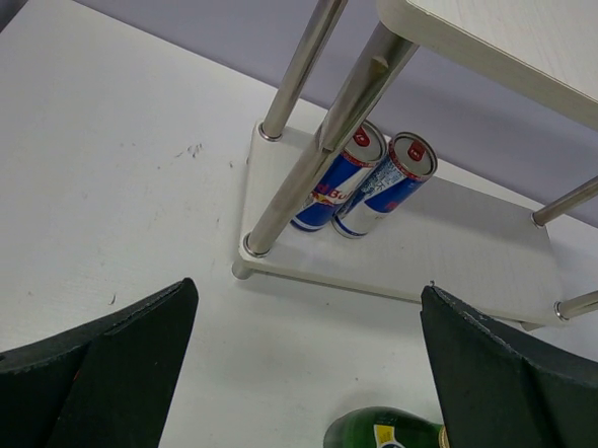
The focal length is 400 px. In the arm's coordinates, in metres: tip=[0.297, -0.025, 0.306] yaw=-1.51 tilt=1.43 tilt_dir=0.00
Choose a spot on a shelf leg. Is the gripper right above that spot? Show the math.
Shelf leg: at (386, 53)
Spot straight below the gripper: (187, 404)
Gap right in the image: about 0.031 m
Gap up in the image: about 0.138 m
Image right, in the arm's axes = (cos(yaw), sin(yaw)) = (cos(-1.51), sin(-1.51)) = (0.061, -0.998)
Image up, in the arm's axes = (-sin(yaw), cos(yaw)) = (0.998, 0.061)
Move = gap right * image right + gap up * image up = 0.031 * (0.061, -0.998) + 0.138 * (0.998, 0.061) = (0.140, -0.023) m
Goal = tip + move = (0.297, -0.025) + (0.140, -0.023) = (0.437, -0.048) m
Distance to move = sqrt(0.140^2 + (-0.023)^2) = 0.142 m
Lined up (within 0.02 m)? 0.142 >= 0.02, so no
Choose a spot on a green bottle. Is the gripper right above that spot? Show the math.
Green bottle: at (377, 445)
Spot straight below the gripper: (187, 404)
Gap right in the image: about 0.150 m
Gap up in the image: about -0.034 m
Image right, in the arm's axes = (cos(yaw), sin(yaw)) = (cos(-1.51), sin(-1.51)) = (0.061, -0.998)
Image up, in the arm's axes = (-sin(yaw), cos(yaw)) = (0.998, 0.061)
Move = gap right * image right + gap up * image up = 0.150 * (0.061, -0.998) + (-0.034) * (0.998, 0.061) = (-0.025, -0.152) m
Goal = tip + move = (0.297, -0.025) + (-0.025, -0.152) = (0.272, -0.177) m
Distance to move = sqrt((-0.025)^2 + (-0.152)^2) = 0.154 m
Lined up (within 0.02 m)? 0.154 >= 0.02, so no
